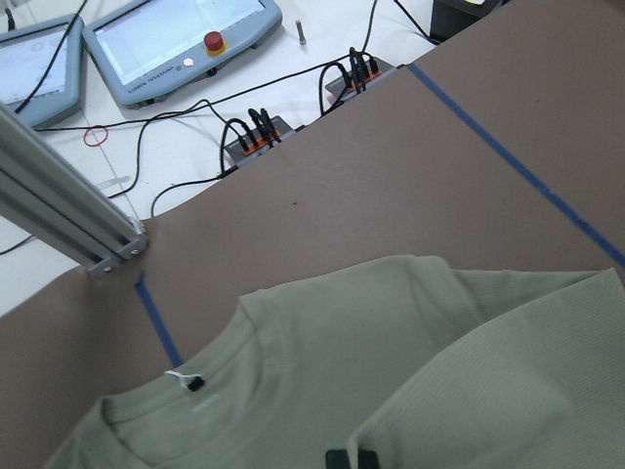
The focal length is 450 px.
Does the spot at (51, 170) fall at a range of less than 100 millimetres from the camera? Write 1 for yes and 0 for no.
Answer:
0
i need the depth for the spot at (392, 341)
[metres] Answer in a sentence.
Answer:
Seen from the camera, the spot at (392, 341) lies at a depth of 0.413 metres.
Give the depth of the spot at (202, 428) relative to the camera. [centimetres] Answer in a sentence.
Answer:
The spot at (202, 428) sits 40.4 centimetres from the camera.
